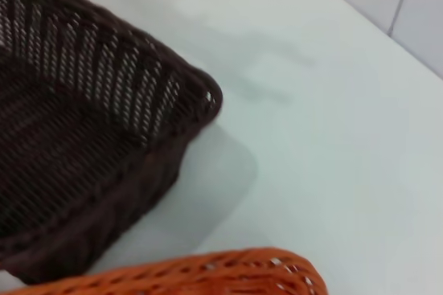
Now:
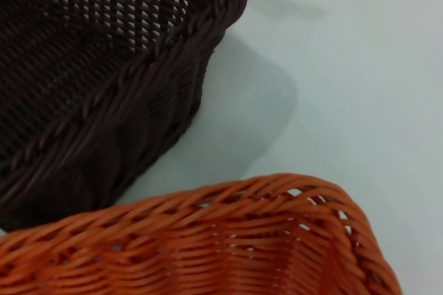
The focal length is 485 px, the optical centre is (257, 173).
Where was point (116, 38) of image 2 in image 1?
[112, 117]
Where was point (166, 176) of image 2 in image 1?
[148, 233]
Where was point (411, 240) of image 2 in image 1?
[338, 294]
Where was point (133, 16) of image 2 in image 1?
[128, 102]
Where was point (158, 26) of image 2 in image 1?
[149, 112]
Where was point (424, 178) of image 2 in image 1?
[351, 244]
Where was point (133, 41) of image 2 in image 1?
[126, 120]
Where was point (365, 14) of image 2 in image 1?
[315, 106]
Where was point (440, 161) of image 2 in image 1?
[365, 231]
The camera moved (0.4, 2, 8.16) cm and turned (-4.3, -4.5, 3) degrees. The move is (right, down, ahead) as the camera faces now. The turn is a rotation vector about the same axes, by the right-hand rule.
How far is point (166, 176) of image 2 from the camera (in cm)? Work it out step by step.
Same point in image 1: (148, 233)
Lens distortion: small
With the camera's turn undone = (148, 233) rotated by (4.3, 4.5, -3) degrees = (190, 200)
Parallax in x = 190 - 166 = 24 px
Pixels from centre = 190 - 257 = -67 px
Depth = (focal length * move right - pixels from centre * move ahead) / parallax = (485 * 0.4 - (-67) * 8.16) / 24 = (194 - (-546.72)) / 24 = 740.72 / 24 = 30.9 cm
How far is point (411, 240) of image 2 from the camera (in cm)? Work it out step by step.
Same point in image 1: (338, 294)
Lens distortion: small
With the camera's turn undone = (338, 294) rotated by (4.3, 4.5, -3) degrees = (382, 252)
Parallax in x = 382 - 411 = -29 px
Pixels from centre = 382 - 257 = 125 px
Depth = (focal length * move right - pixels from centre * move ahead) / parallax = (485 * 0.4 - 125 * 8.16) / (-29) = (194 - 1020) / (-29) = -826 / (-29) = 28.5 cm
